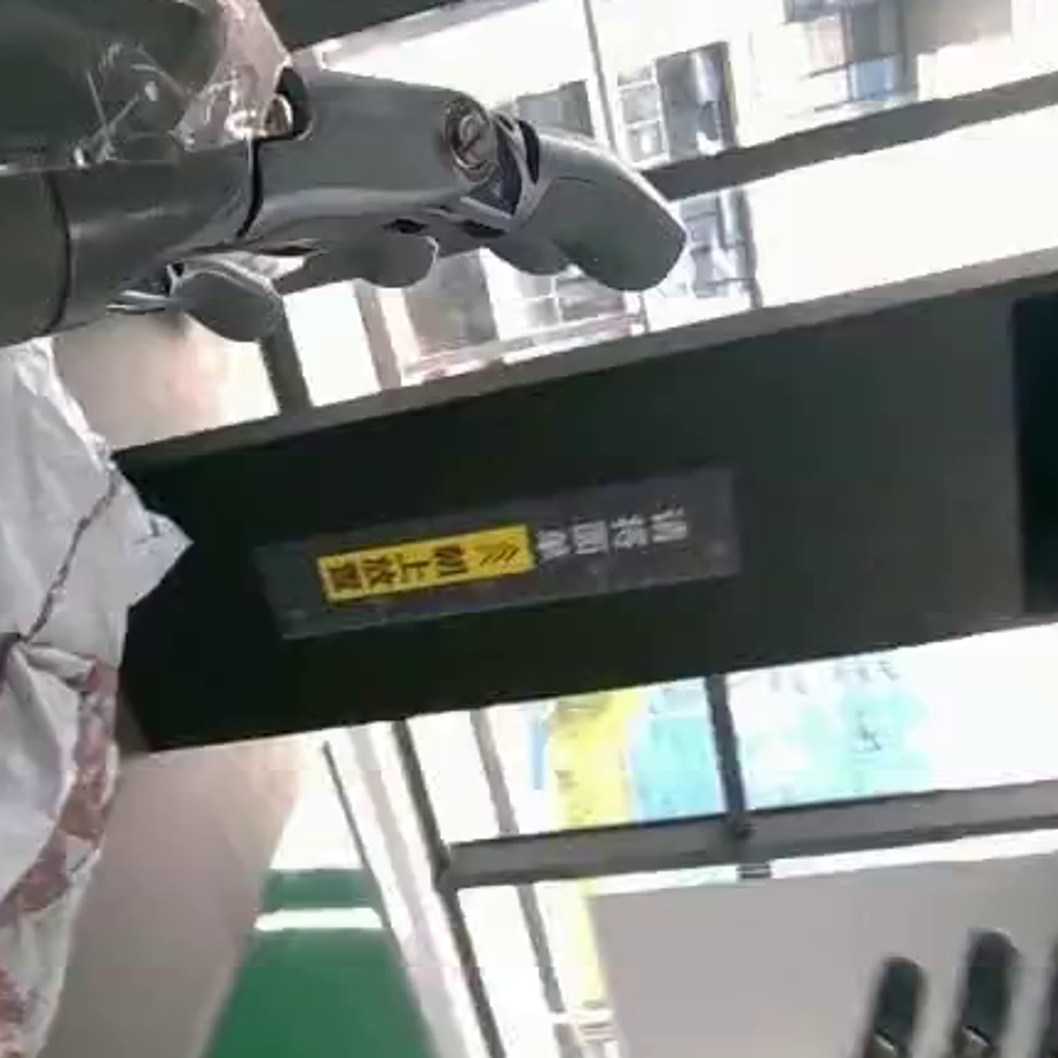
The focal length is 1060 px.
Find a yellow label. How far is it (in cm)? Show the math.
Position in the image: (429, 564)
Edge pixels: (323, 581), (529, 547)
Apparent span = sqrt((529 - 323)^2 + (581 - 547)^2) = 209 px
True span ≈ 9.6 cm
Distance from the camera = focal length * true span / apparent span = 1060 * 9.6 / 209 = 48.7 cm
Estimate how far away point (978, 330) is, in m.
0.389
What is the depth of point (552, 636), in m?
0.474
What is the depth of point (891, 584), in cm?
43.5
